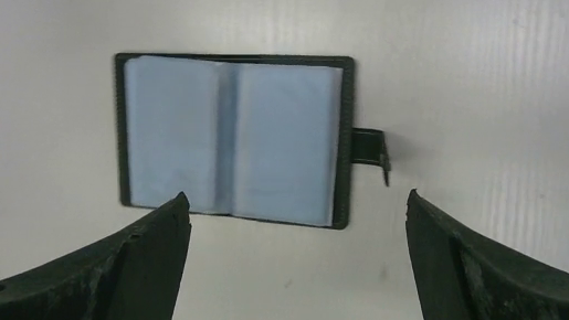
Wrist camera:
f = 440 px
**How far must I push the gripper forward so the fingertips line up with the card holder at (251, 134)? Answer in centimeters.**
10.0 centimeters

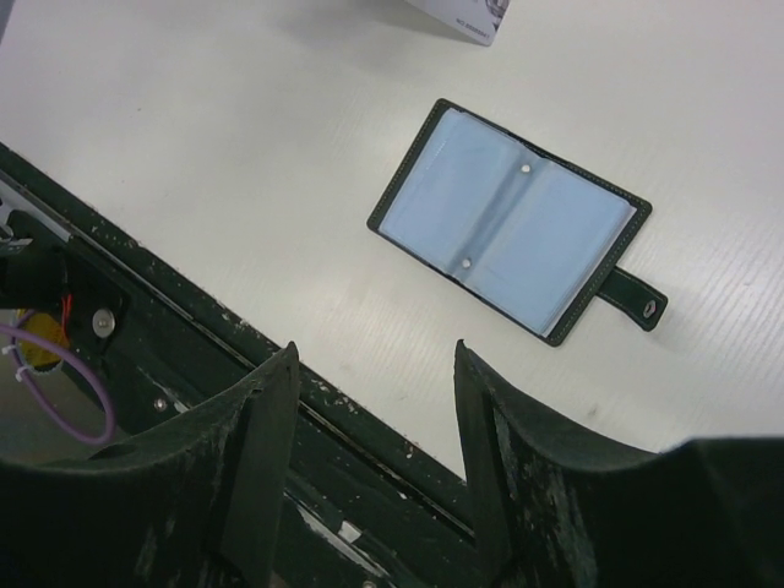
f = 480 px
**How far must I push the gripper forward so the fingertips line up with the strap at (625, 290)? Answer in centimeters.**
10.6 centimeters

